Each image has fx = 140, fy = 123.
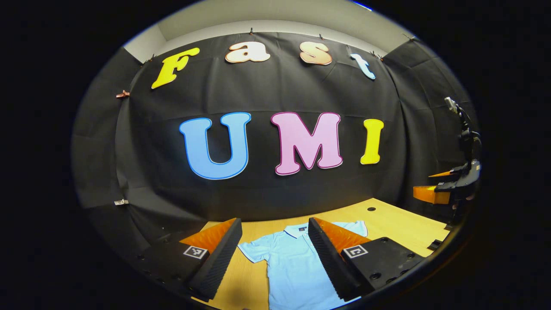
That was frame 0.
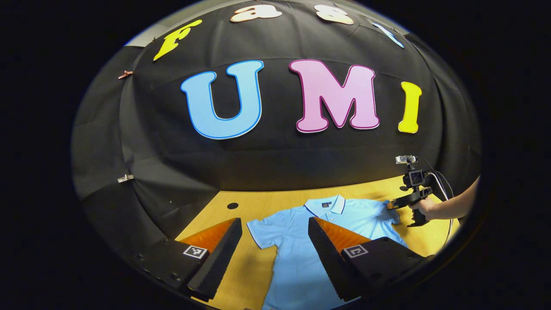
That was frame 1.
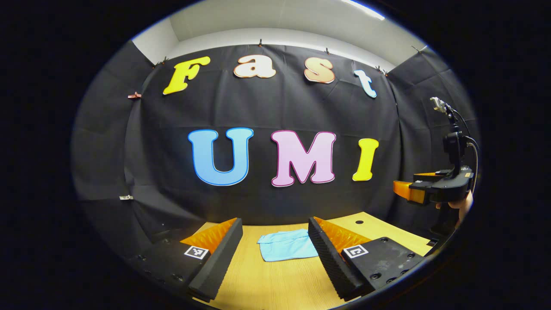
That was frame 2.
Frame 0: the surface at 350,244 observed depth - 7.4cm.
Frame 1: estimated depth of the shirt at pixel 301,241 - 33.0cm.
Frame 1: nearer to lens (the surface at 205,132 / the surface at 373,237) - The surface at 373,237.
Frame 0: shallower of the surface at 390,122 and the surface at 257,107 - The surface at 257,107.
